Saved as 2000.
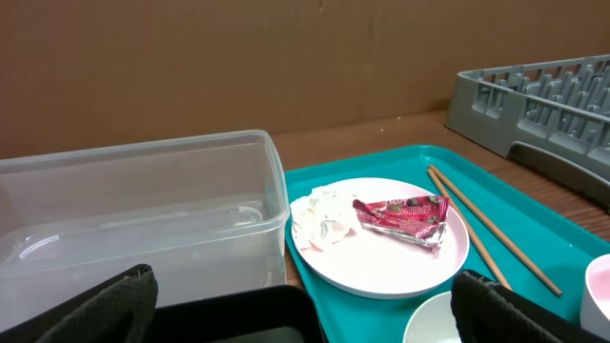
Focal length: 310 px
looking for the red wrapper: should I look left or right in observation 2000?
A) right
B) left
A

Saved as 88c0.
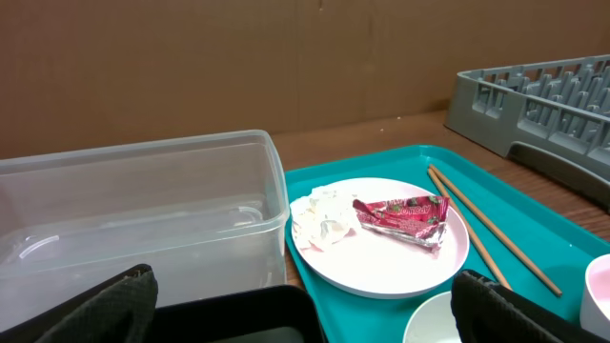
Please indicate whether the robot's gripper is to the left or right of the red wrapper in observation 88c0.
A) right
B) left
B

